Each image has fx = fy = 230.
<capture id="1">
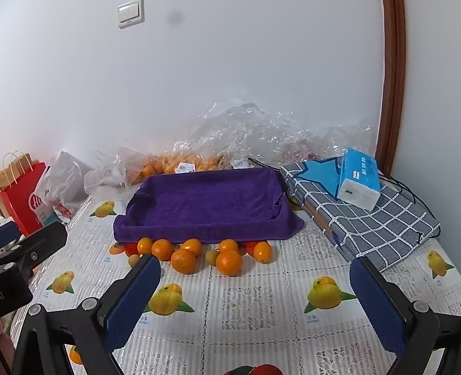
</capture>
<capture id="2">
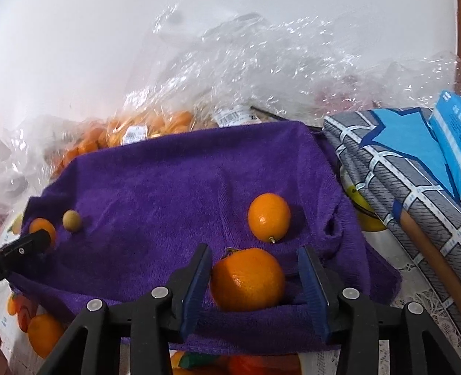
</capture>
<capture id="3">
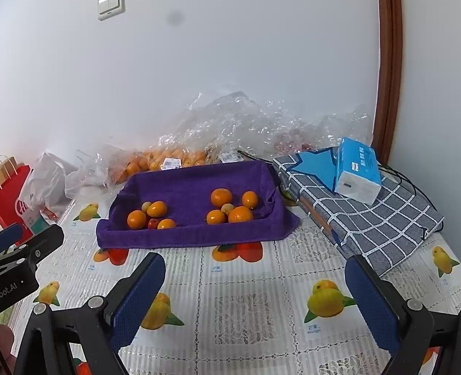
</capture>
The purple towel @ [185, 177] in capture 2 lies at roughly 0.250 m from the camera.
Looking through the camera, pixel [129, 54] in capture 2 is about 0.340 m away.
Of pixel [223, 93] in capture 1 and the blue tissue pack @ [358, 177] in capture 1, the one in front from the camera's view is the blue tissue pack @ [358, 177] in capture 1.
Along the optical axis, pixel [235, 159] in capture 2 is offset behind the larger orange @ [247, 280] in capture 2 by 0.147 m.
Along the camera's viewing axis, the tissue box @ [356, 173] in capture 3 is 0.372 m out.
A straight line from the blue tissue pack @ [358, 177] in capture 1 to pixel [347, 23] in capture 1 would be 0.486 m long.
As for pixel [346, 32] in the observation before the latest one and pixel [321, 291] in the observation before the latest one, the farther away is pixel [346, 32] in the observation before the latest one.
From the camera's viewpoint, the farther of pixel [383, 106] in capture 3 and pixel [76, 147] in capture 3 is pixel [76, 147] in capture 3.
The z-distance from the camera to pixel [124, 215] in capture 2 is 0.218 m.
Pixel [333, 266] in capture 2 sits 0.122 m from the camera.
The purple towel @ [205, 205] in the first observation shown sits 0.515 m from the camera.
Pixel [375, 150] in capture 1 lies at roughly 0.668 m from the camera.
